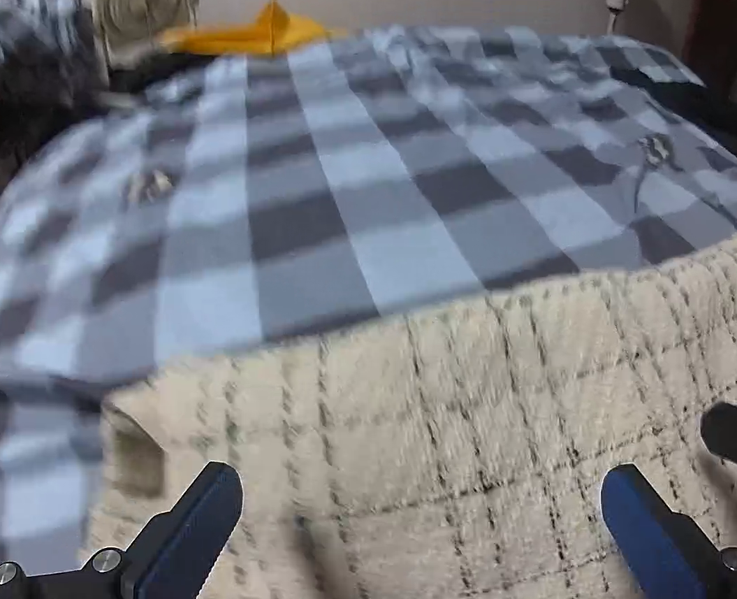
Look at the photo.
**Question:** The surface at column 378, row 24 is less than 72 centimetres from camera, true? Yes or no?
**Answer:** No.

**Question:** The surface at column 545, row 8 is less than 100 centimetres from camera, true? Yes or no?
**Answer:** No.

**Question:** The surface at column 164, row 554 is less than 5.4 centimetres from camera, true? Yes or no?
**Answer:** No.

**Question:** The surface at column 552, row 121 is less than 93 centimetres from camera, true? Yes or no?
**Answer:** Yes.

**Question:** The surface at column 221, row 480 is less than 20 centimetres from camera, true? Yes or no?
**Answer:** Yes.

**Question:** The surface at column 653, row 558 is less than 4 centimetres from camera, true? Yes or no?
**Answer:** No.

